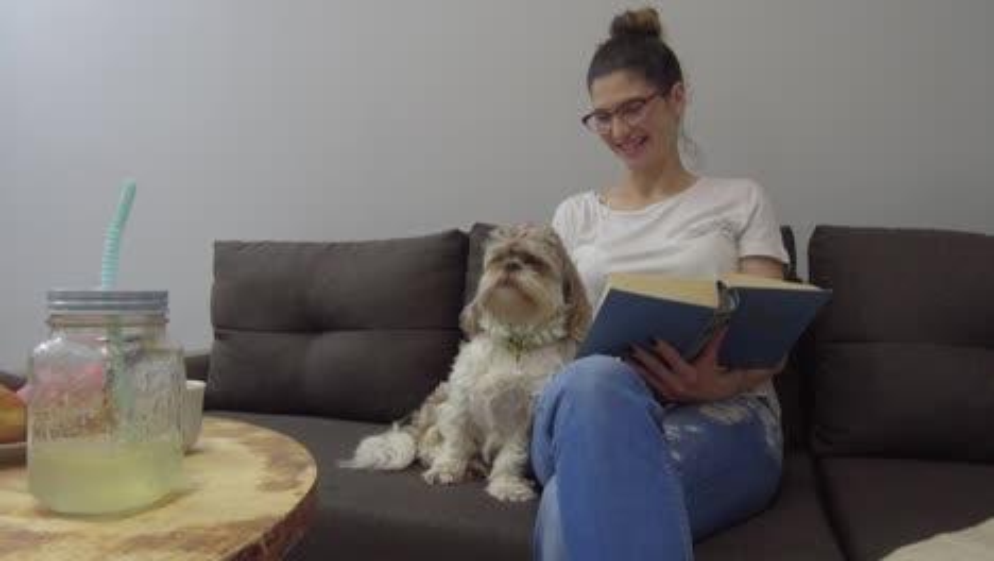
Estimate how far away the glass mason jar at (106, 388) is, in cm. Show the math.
Opposite edges: (105, 290), (105, 514)
Real size ≈ 21.0 cm
Size in the image = 514 - 290 = 224 px
Focal length ≈ 770 px
Depth = focal length · real size / size in the image = 770 · 21.0 / 224 = 72.2 cm
